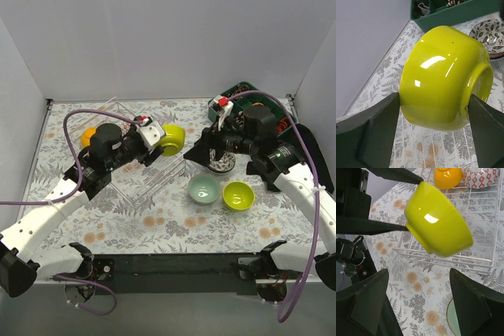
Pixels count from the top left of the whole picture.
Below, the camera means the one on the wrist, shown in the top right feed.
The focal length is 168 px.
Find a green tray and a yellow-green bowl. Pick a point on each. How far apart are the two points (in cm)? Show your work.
Green tray: at (459, 9), depth ≈ 50.2 cm
Yellow-green bowl: at (442, 79), depth ≈ 12.7 cm
Difference across the image ≈ 21.6 cm
Depth difference = 50.2 − 12.7 = 37.5 cm
Distance = √(difference across the image² + depth difference²) = √(21.6² + 37.5²) = 43.3 cm
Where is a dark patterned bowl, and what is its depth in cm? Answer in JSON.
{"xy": [494, 37], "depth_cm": 45.9}
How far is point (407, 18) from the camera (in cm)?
70.2
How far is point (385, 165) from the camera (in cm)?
10.8
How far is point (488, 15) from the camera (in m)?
0.531
